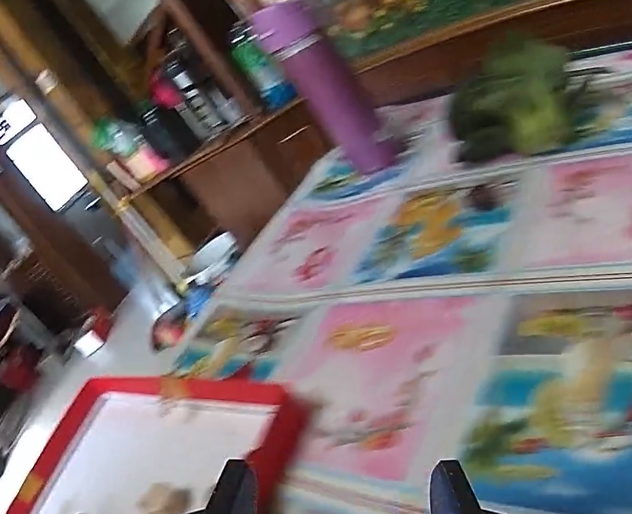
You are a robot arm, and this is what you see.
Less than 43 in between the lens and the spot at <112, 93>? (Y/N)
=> N
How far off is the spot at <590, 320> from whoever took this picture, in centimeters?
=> 22.0 cm from the camera.
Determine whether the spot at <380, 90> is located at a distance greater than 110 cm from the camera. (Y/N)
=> Y
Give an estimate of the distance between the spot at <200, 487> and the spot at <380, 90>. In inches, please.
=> Looks like 51.2 in.
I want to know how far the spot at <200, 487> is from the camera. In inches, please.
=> I'd say 10.8 in.
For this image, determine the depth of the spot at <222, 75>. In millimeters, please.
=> 1584 mm, roughly.
